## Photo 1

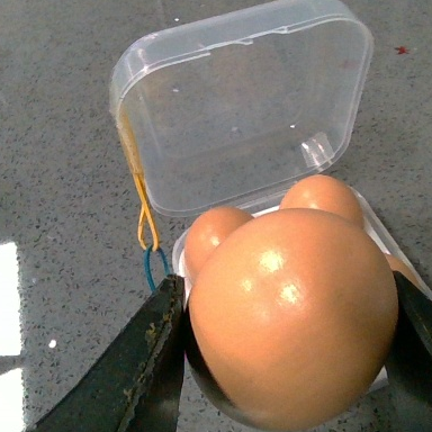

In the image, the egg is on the right.
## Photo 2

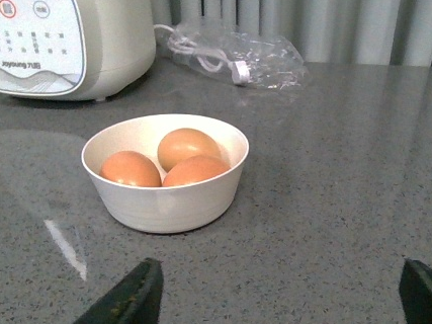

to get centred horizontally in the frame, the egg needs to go right.
